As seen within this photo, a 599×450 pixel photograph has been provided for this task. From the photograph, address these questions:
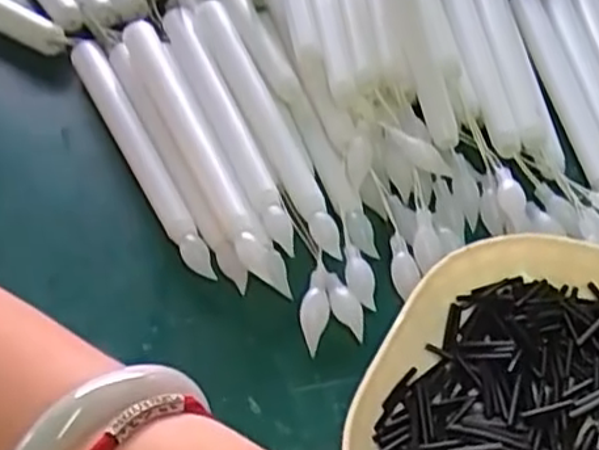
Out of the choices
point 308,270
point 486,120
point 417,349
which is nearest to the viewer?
point 417,349

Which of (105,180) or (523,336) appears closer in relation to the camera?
(523,336)

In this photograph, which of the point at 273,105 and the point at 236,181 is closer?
the point at 236,181

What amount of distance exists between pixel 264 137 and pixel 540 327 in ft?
0.49

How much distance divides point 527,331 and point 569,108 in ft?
0.41

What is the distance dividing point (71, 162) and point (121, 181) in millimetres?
30

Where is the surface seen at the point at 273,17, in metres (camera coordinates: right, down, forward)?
(-0.015, -0.115, 0.424)

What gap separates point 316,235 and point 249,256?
2.8 cm

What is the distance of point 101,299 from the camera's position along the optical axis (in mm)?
312

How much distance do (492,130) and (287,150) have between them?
9.0cm

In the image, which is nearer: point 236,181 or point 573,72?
point 236,181

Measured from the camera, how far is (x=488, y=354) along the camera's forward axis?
0.878ft

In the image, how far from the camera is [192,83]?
37.2 cm

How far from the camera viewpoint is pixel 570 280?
284mm

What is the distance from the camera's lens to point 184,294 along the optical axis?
1.001 feet

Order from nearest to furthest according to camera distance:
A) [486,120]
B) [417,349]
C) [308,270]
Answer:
[417,349] < [308,270] < [486,120]

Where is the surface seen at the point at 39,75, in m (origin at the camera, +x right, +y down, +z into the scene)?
(-0.146, -0.084, 0.429)

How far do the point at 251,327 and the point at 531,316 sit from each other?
0.336 feet

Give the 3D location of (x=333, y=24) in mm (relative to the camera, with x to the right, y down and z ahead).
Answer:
(17, -101, 384)

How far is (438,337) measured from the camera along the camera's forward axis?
0.28m

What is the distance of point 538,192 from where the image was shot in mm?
316

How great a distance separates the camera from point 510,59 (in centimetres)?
36.0

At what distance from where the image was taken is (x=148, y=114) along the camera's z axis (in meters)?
0.37
